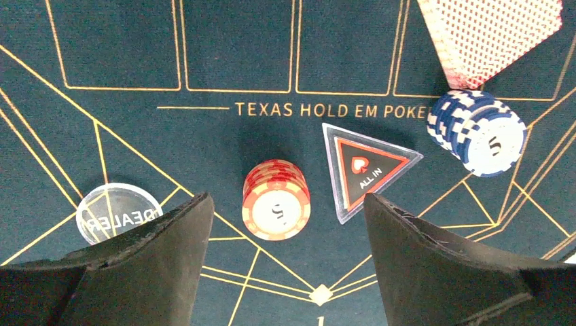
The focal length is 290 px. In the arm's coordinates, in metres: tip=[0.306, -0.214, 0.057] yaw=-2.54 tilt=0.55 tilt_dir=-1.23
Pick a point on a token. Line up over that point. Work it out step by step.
Token: at (276, 202)
Going straight down, the gripper lands at: (281, 185)
Offset right in the picture ≈ -0.002 m
Offset up in the picture ≈ -0.011 m
Picture right, in the arm's axes = (cos(yaw), sin(yaw)) = (cos(-2.54), sin(-2.54)) = (-0.824, -0.566)
Picture up, in the arm's axes = (-sin(yaw), cos(yaw)) = (0.566, -0.824)
Move = offset right × picture right + offset up × picture up = -0.002 × (-0.824, -0.566) + (-0.011) × (0.566, -0.824) = (-0.005, 0.010) m
Goal = tip + move = (0.306, -0.214) + (-0.005, 0.010) = (0.301, -0.204) m
Length of the move = √((-0.005)² + 0.010²) = 0.011 m
Lined up already (within 0.02 m)? 0.011 < 0.02, so yes
